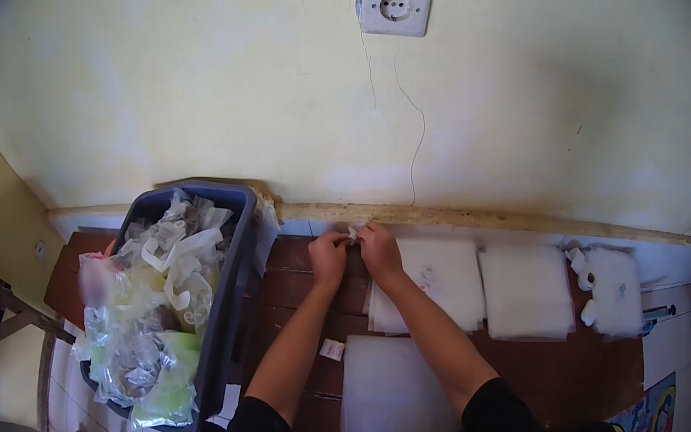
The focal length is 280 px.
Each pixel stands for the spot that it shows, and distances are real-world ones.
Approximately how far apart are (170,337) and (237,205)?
0.290 meters

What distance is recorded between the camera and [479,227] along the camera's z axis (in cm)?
54.2

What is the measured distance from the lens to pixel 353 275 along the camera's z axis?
1.839ft

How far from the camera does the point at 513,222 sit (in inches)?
20.63

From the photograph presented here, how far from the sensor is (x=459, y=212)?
55.2cm

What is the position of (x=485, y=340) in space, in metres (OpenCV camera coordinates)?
(0.263, 0.227, 0.432)

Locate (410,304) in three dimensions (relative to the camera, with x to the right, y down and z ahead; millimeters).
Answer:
(102, 137, 411)

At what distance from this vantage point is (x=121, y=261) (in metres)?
0.432

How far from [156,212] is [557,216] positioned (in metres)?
0.905

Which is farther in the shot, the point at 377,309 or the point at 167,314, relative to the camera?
the point at 377,309

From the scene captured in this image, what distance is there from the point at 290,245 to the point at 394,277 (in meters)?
0.258

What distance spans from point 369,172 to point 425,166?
0.103 metres

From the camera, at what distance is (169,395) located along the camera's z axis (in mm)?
274

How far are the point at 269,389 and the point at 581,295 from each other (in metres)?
0.663

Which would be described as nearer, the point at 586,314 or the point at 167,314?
the point at 167,314

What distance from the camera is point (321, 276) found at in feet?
1.550

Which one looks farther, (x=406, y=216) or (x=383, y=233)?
(x=406, y=216)

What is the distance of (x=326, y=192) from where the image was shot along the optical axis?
22.49 inches

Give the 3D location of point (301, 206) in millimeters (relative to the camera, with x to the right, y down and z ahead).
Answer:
(-95, -21, 593)

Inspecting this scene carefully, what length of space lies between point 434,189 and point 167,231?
0.538 m

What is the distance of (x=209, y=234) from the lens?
0.466 meters
